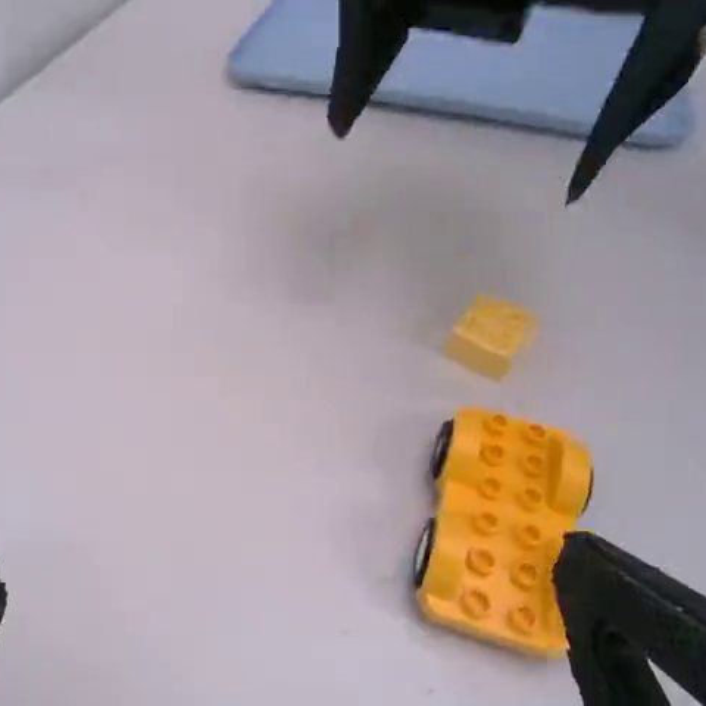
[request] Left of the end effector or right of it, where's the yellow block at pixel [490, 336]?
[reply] Right!
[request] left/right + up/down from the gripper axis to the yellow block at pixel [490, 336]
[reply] It's 11 cm right and 4 cm down in the gripper's frame.
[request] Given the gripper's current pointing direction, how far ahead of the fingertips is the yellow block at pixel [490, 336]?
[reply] Around 19 cm forward.
